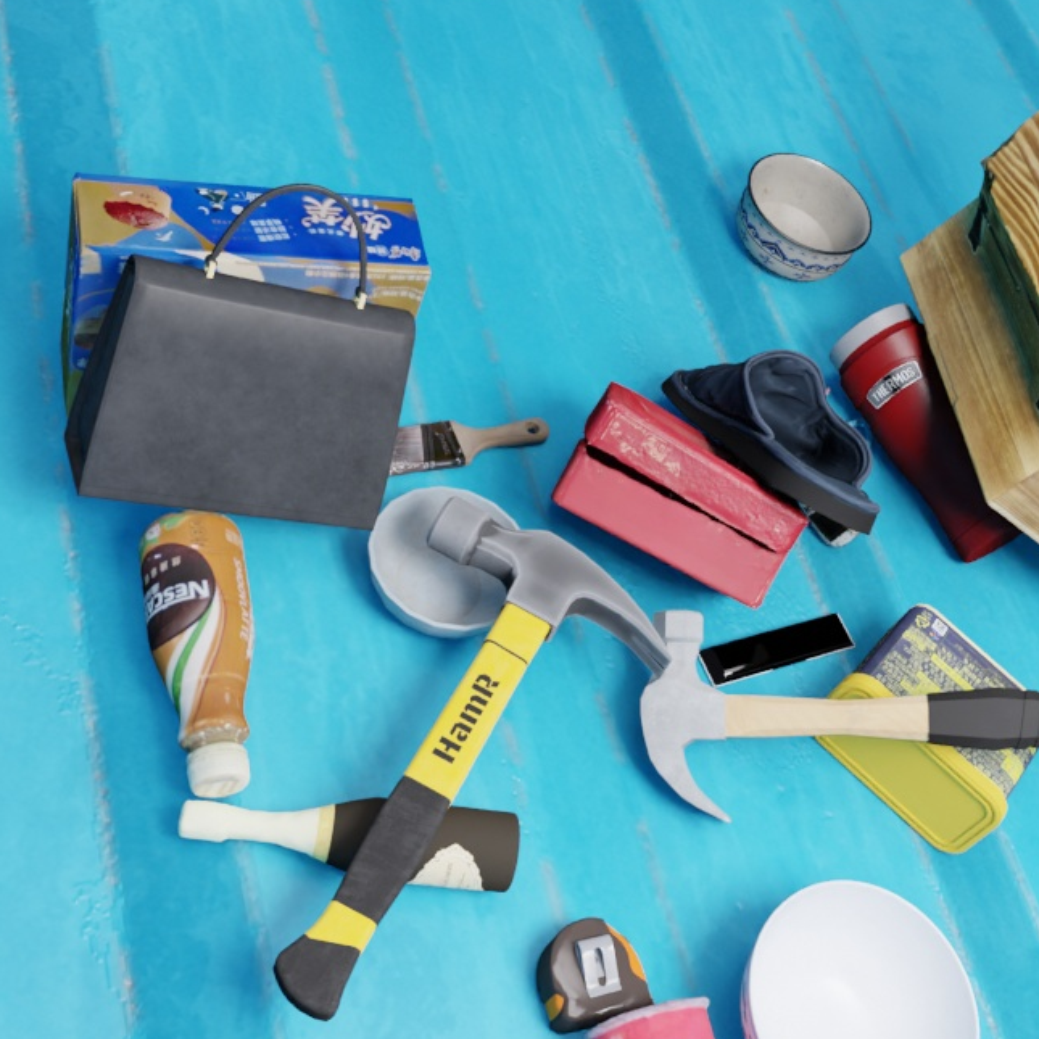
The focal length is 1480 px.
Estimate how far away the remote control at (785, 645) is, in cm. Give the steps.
Opposite edges: (705, 670), (846, 628)
Physical size across the view ~ 10.3 cm
Apparent size = sqrt((846 - 705)**2 + (670 - 628)**2) = 147 px
Depth = focal length * physical size / apparent size = 1480 * 10.3 / 147 = 103.7 cm
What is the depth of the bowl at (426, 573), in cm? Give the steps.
Opposite edges: (441, 486), (441, 637)
Physical size across the view ~ 9.7 cm
Apparent size = 637 - 486 = 151 px
Depth = focal length * physical size / apparent size = 1480 * 9.7 / 151 = 95.1 cm
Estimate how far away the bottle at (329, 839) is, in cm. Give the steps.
Opposite edges: (181, 817), (518, 854)
Physical size across the view ~ 19.0 cm
Apparent size = sqrt((518 - 181)**2 + (854 - 817)**2) = 339 px
Depth = focal length * physical size / apparent size = 1480 * 19.0 / 339 = 82.9 cm
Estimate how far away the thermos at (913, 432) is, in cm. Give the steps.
Opposite edges: (865, 317), (978, 560)
Physical size across the view ~ 21.2 cm
Apparent size = sqrt((978 - 865)**2 + (560 - 317)**2) = 268 px
Depth = focal length * physical size / apparent size = 1480 * 21.2 / 268 = 117.1 cm
